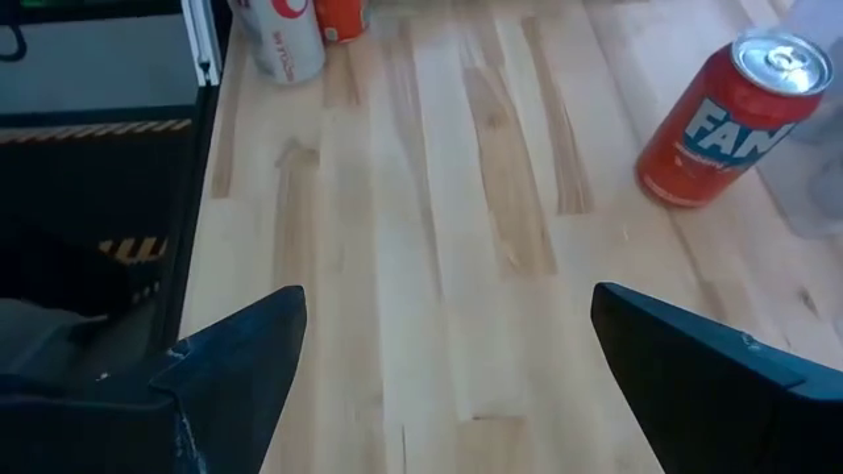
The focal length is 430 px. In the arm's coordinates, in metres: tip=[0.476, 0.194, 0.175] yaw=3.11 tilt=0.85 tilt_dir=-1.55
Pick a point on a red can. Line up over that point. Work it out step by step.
Red can: at (337, 28)
Spot straight below the gripper: (450, 402)
Error right in the image ≈ -0.100 m
Error up in the image ≈ 0.335 m
Image right, in the arm's axes = (cos(yaw), sin(yaw)) = (cos(3.11), sin(3.11)) = (-1.000, 0.032)
Image up, in the arm's axes = (-sin(yaw), cos(yaw)) = (-0.032, -1.000)
Move = error right × image right + error up × image up = -0.100 × (-1.000, 0.032) + 0.335 × (-0.032, -1.000) = (0.089, -0.338) m
Target = tip + move = (0.476, 0.194) + (0.089, -0.338) = (0.565, -0.144) m
Distance to move = √(0.089² + (-0.338)²) = 0.350 m
Lined up before the move (within 0.02 m)? 0.350 ≥ 0.02, so no
